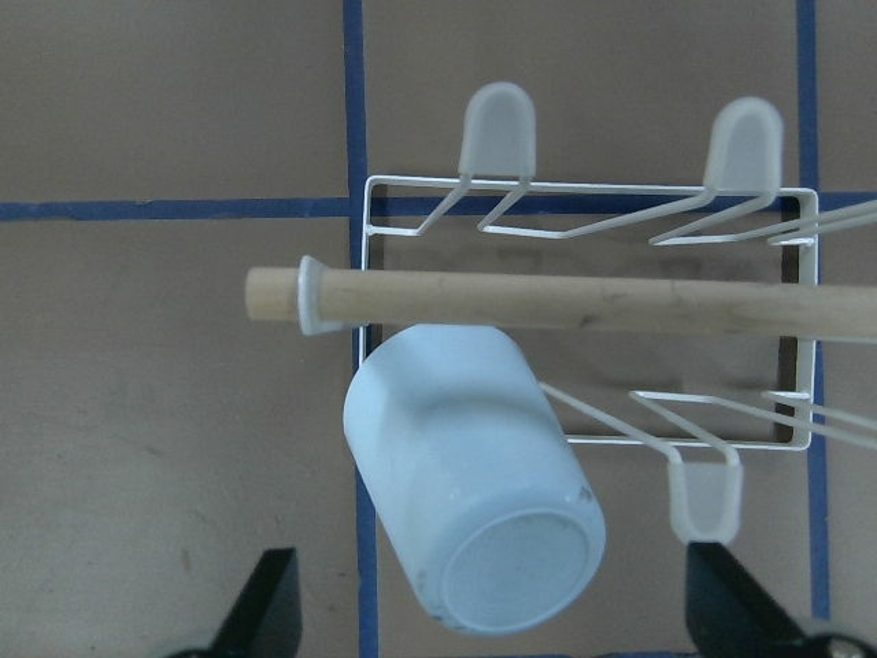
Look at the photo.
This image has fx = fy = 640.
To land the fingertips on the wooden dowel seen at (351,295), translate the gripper three centimetres to the left, seven centimetres up and zero centimetres forward.
